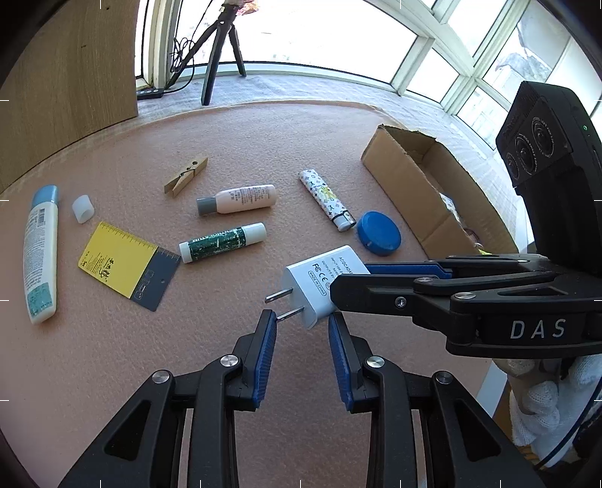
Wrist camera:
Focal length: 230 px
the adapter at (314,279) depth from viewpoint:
0.125 meters
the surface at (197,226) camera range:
0.184 meters
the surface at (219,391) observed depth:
0.061 meters
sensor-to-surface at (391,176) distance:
0.267 meters
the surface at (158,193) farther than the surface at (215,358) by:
0.049 meters
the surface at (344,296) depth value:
0.111 meters
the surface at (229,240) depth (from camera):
0.171 meters
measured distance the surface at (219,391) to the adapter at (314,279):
0.078 meters
